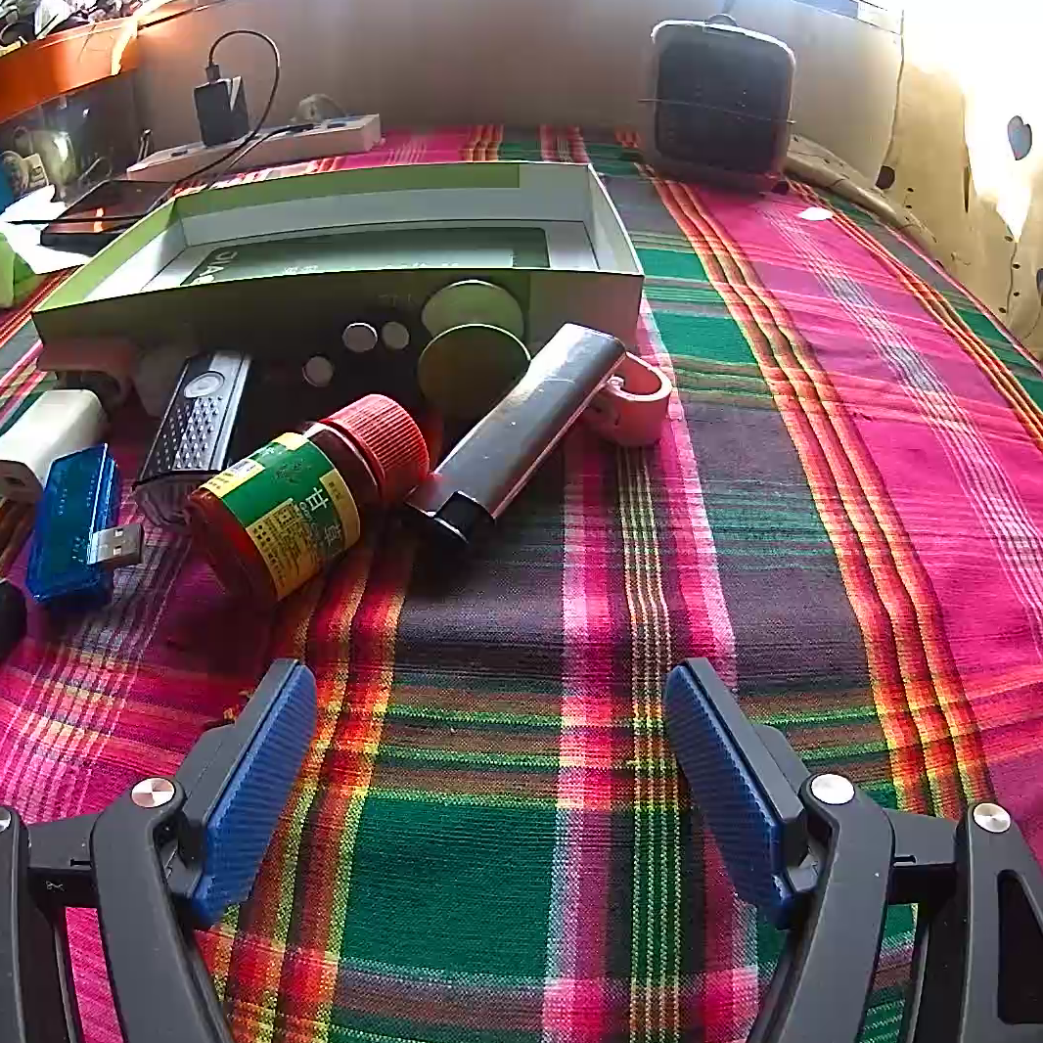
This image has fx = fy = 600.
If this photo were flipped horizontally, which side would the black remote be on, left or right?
right
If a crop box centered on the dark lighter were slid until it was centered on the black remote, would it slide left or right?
left
